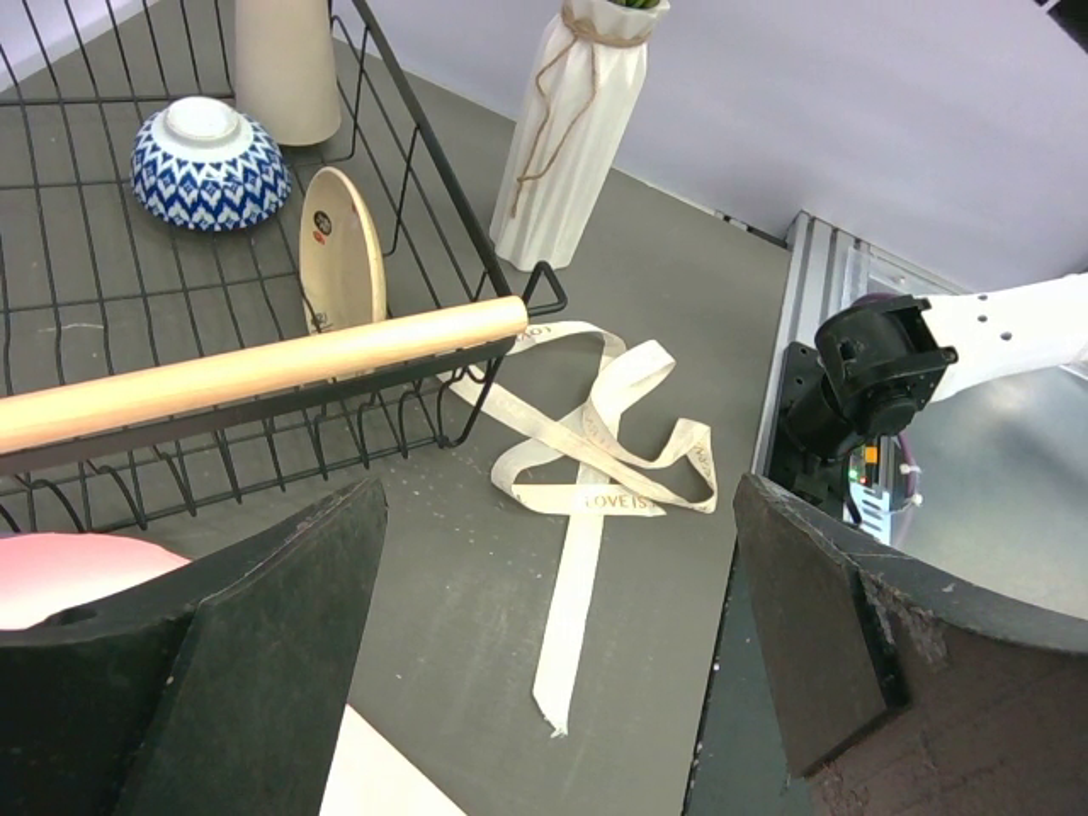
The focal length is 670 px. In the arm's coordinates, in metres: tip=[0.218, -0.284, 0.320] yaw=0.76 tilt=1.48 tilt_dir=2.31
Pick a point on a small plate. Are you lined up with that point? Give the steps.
Small plate: pixel (342, 267)
Where the gripper would land if it went straight down: (438, 726)
Offset right in the image ≈ -0.102 m
Offset up in the image ≈ 0.275 m
Image right, in the arm's axes = (cos(yaw), sin(yaw)) = (cos(0.76), sin(0.76)) = (0.725, 0.689)
Image up, in the arm's axes = (-sin(yaw), cos(yaw)) = (-0.689, 0.725)
Move = offset right · image right + offset up · image up = -0.102 · (0.725, 0.689) + 0.275 · (-0.689, 0.725) = (-0.263, 0.129) m
New position = tip + move = (0.218, -0.284) + (-0.263, 0.129) = (-0.045, -0.155) m
Distance to move = √((-0.263)² + 0.129²) = 0.293 m
Lined up (within 0.02 m)? 0.293 ≥ 0.02, so no
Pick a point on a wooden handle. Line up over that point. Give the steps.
Wooden handle: pixel (92, 407)
Where the gripper would land if it went straight down: (438, 726)
Offset right in the image ≈ -0.149 m
Offset up in the image ≈ 0.066 m
Image right, in the arm's axes = (cos(yaw), sin(yaw)) = (cos(0.76), sin(0.76)) = (0.725, 0.689)
Image up, in the arm's axes = (-sin(yaw), cos(yaw)) = (-0.689, 0.725)
Move = offset right · image right + offset up · image up = -0.149 · (0.725, 0.689) + 0.066 · (-0.689, 0.725) = (-0.153, -0.055) m
New position = tip + move = (0.218, -0.284) + (-0.153, -0.055) = (0.065, -0.339) m
Distance to move = √((-0.153)² + (-0.055)²) = 0.163 m
Lined up before moving (within 0.02 m)? 0.163 ≥ 0.02, so no
